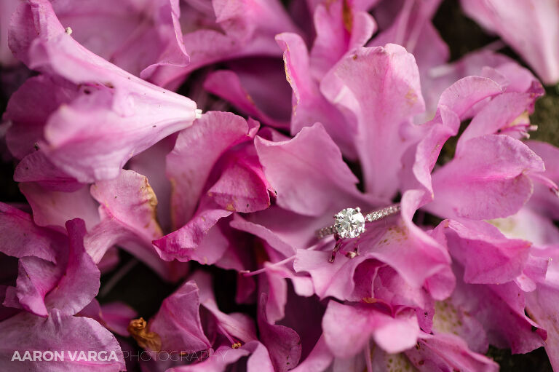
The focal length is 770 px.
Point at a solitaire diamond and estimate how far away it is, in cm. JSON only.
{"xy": [349, 223], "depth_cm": 16.4}
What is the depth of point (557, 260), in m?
0.172
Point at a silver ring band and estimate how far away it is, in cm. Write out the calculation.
Pixel: (367, 219)
Edge pixels: (316, 234), (399, 207)
Size in pixels = √((399 - 316)² + (234 - 207)²) = 87 px
Actual size ≈ 1.9 cm
Depth = focal length × actual size / size in pixels = 770 × 1.9 / 87 = 16.8 cm
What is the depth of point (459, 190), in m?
0.167
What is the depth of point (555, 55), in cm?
20.3
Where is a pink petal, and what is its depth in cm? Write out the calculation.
Pixel: (377, 108)
Edge pixels: (373, 49), (384, 196)
Size in pixels = √((384 - 373)² + (196 - 49)²) = 147 px
Actual size ≈ 3.2 cm
Depth = focal length × actual size / size in pixels = 770 × 3.2 / 147 = 16.8 cm
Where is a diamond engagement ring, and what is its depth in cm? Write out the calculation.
Pixel: (353, 225)
Edge pixels: (319, 238), (399, 204)
Size in pixels = √((399 - 319)² + (238 - 204)²) = 87 px
Actual size ≈ 1.9 cm
Depth = focal length × actual size / size in pixels = 770 × 1.9 / 87 = 16.8 cm
